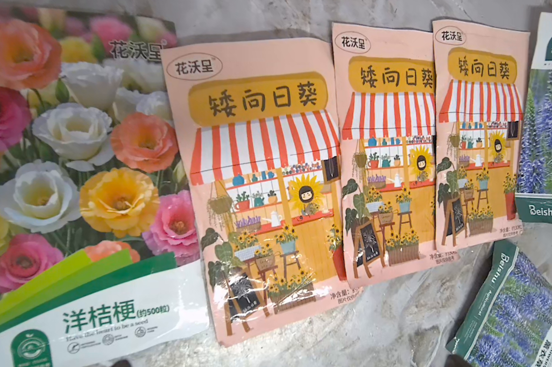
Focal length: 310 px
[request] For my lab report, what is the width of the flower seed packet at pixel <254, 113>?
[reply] Somewhere near 9.8 centimeters.
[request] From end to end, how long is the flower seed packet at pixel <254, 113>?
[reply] Roughly 17.3 centimeters.
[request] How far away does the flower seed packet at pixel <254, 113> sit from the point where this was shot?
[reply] About 18.8 centimeters from the camera.
